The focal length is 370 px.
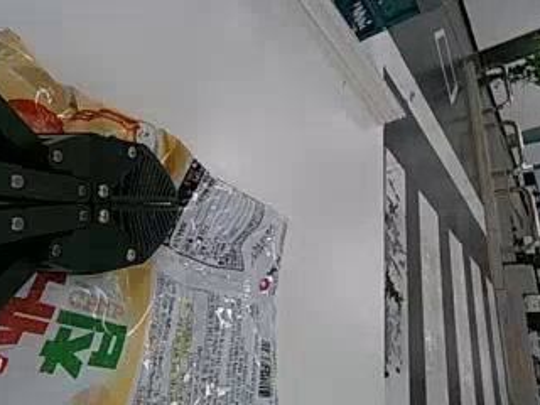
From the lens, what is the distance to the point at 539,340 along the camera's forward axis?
7.049 metres

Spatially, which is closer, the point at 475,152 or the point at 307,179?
the point at 307,179

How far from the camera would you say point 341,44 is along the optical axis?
20.08 inches

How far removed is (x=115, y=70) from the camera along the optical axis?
0.253 m

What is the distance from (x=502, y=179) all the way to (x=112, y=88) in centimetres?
752.8

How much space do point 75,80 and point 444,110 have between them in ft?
17.642

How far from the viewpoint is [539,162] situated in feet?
39.160

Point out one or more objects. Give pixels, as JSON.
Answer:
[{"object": "small barcode", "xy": [265, 380]}]

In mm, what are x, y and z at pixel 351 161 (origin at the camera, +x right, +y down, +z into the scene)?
(116, -58, 513)

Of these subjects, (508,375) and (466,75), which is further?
(466,75)

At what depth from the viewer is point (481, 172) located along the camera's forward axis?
6188mm

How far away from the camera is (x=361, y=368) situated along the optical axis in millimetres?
427

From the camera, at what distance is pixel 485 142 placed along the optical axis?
6.359 meters

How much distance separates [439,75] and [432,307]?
3512 mm

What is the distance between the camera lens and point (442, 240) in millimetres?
3590

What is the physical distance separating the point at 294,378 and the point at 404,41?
422.4 centimetres

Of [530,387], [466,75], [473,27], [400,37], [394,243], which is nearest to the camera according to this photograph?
[394,243]

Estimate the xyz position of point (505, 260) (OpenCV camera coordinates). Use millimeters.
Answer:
(3830, 951, 5720)
